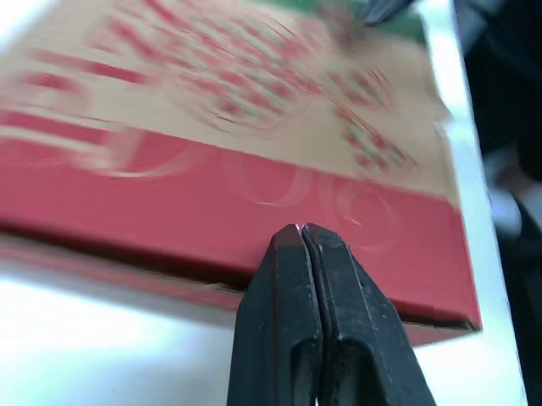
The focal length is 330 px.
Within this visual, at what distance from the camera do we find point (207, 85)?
0.142 meters

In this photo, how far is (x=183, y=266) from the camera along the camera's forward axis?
100mm

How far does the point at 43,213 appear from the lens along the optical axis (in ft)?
0.322

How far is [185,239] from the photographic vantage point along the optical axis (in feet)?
0.329

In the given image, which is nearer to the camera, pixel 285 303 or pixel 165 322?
pixel 285 303

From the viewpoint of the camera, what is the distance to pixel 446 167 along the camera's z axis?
14.5cm

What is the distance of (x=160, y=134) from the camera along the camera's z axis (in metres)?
0.122

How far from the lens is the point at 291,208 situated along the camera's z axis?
4.53 inches

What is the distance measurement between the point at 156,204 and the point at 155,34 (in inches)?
3.75

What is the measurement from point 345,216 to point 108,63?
0.116 meters

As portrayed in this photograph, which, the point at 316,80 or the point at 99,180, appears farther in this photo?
the point at 316,80

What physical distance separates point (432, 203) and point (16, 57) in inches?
6.89

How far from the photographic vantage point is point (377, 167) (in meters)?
0.135

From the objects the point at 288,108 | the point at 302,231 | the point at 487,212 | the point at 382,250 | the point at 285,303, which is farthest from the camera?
the point at 487,212

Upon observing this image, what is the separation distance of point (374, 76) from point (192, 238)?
126 millimetres

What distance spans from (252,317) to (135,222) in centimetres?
5.5

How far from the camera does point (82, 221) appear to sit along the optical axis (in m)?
0.099

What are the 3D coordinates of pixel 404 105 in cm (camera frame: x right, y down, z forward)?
(6.4, -4.8, 16.2)

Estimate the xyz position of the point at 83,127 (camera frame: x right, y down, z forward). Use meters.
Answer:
(-0.067, -0.027, 0.118)

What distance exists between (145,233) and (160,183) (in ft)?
0.061

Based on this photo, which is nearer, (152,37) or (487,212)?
(152,37)

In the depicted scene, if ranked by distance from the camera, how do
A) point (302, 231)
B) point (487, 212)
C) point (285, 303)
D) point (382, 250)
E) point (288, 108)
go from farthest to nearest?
point (487, 212), point (288, 108), point (382, 250), point (302, 231), point (285, 303)

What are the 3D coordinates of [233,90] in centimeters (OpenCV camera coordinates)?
(-1.7, -4.9, 14.4)
